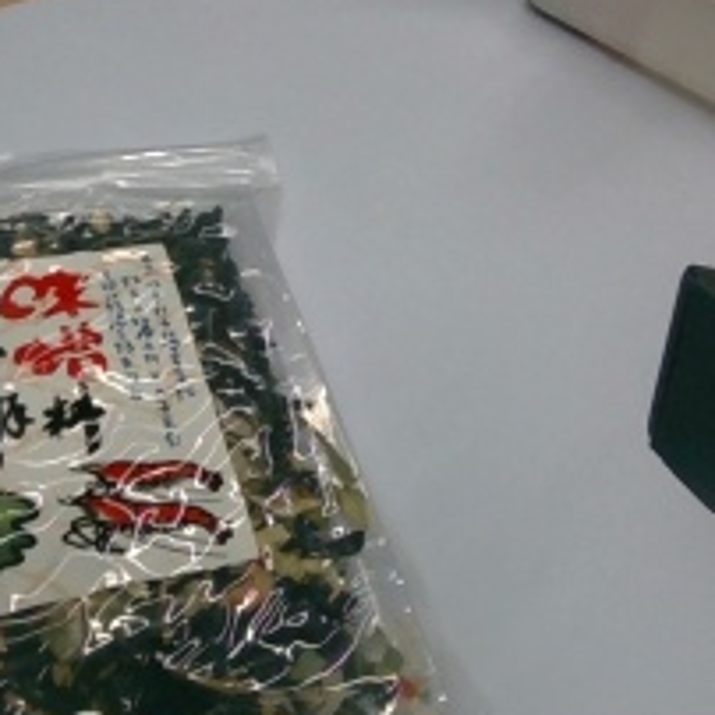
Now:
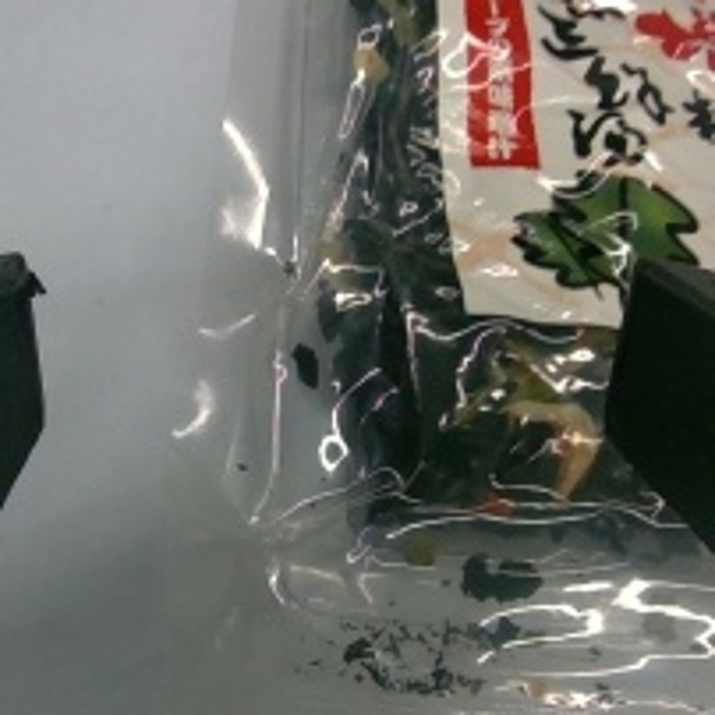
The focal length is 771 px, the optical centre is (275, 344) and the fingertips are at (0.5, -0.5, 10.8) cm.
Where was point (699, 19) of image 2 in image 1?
[67, 334]
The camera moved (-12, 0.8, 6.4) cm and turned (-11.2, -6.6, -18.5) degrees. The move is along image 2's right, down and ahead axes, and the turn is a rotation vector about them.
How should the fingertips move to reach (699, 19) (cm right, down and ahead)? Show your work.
In image 1: (67, 334)
Lens distortion: small
With the camera's turn undone = (67, 334) rotated by (11.2, 6.6, 18.5) degrees = (192, 133)
Parallax in x = 192 - 699 = -507 px
Pixels from centre = 192 - 275 = -83 px
Depth = (focal length × move right - pixels from centre × move ahead) / parallax = (771 × (-12) - (-83) × 6.4) / (-507) = (-9252 - (-531.2)) / (-507) = -8720.8 / (-507) = 17.2 cm
Right of the camera = (x - centre x) × depth / focal length = (699 - 275) × 17.2 / 771 = 9.5 cm
Down from the camera = (y - centre y) × depth / focal length = (19 - 344) × 17.2 / 771 = -7.3 cm
From the fingertips = (right, down, depth) - fingertips = (9.5, -7.3, 17.2) - (0.5, -0.5, 10.8) = (9.0, -6.8, 6.4) cm
If I closed now, would that point be between the fingertips? no
